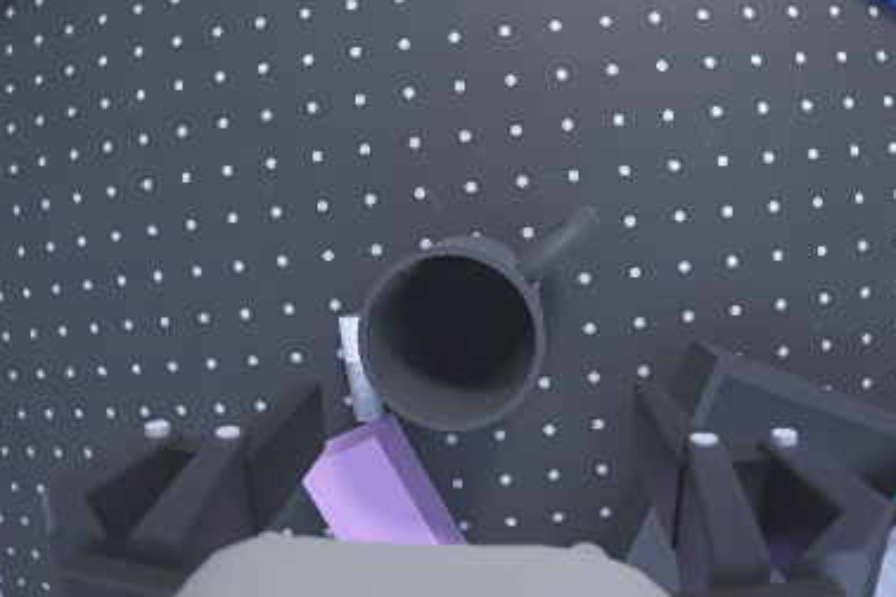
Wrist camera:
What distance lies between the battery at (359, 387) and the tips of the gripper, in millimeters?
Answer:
Close to 165 mm.
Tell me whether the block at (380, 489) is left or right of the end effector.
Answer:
Left.
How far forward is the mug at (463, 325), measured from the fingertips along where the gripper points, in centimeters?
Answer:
I'd say 15.8 cm.
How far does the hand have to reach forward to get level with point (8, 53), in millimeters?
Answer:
170 mm in the pointing direction.
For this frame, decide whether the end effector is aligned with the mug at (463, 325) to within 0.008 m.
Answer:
no
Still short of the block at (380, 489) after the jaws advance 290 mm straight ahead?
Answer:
no
